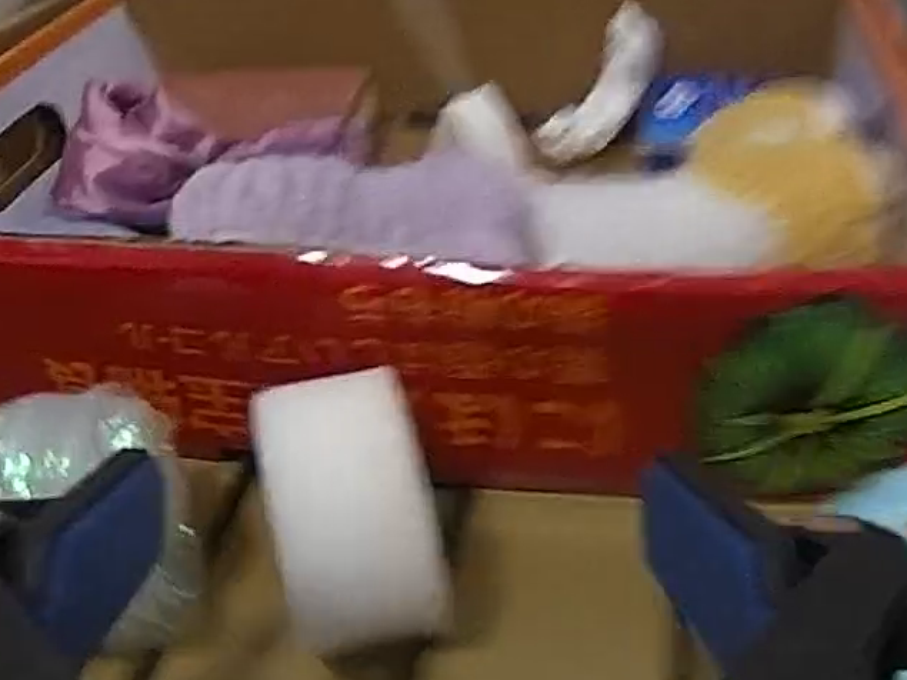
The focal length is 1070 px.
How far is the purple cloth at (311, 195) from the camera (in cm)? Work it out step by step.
Real size: about 9.4 cm
Edges: (183, 186), (527, 212)
Size in the image = sqrt((527 - 183)^2 + (212 - 186)^2) = 345 px
Depth = focal length * real size / size in the image = 1070 * 9.4 / 345 = 29.2 cm
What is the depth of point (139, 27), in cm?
47.7
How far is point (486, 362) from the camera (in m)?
0.24
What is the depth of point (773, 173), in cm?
28.3
